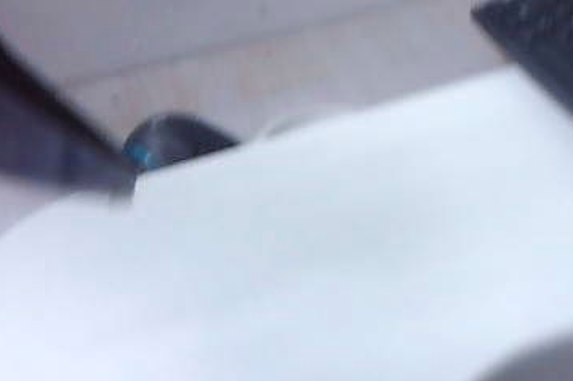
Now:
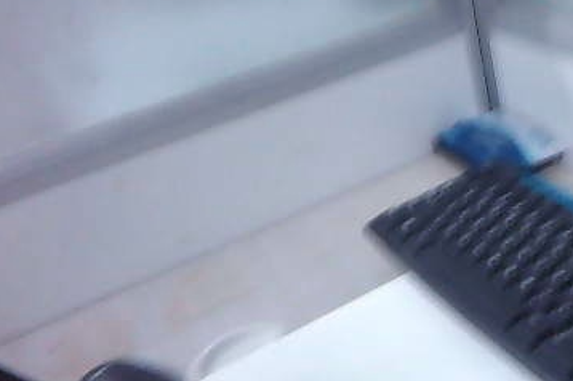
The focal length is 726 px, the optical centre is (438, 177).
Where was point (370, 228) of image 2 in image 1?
[478, 13]
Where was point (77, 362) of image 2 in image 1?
[138, 116]
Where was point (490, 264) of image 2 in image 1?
out of view
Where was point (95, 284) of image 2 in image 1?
[164, 41]
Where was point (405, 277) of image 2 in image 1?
[511, 71]
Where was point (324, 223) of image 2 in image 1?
[417, 18]
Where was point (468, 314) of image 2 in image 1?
out of view
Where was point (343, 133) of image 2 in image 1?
out of view
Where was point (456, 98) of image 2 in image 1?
out of view
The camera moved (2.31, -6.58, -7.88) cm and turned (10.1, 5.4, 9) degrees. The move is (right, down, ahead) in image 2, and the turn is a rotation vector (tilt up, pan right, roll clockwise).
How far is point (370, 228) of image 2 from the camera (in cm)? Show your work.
Same point in image 1: (478, 13)
Lens distortion: small
With the camera's turn undone = (478, 13) rotated by (-10.1, -5.4, -9) degrees = (394, 144)
Shift in y = 144 − 228 = -84 px
Pixels from centre = 144 − 177 = -33 px
Depth = (focal length × move down − pixels from centre × move ahead) / shift = (726 × (-6.58) − (-33) × (-7.88)) / (-84) = (-4777.08 − 260.04) / (-84) = -5037.12 / (-84) = 60.0 cm
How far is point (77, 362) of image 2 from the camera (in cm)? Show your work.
Same point in image 1: (138, 116)
Lens distortion: small
With the camera's turn undone = (138, 116) rotated by (-10.1, -5.4, -9) degrees = (56, 300)
Shift in y = 300 − 362 = -62 px
Pixels from centre = 300 − 177 = 123 px
Depth = (focal length × move down − pixels from centre × move ahead) / shift = (726 × (-6.58) − 123 × (-7.88)) / (-62) = (-4777.08 − (-969.24)) / (-62) = -3807.84 / (-62) = 61.4 cm
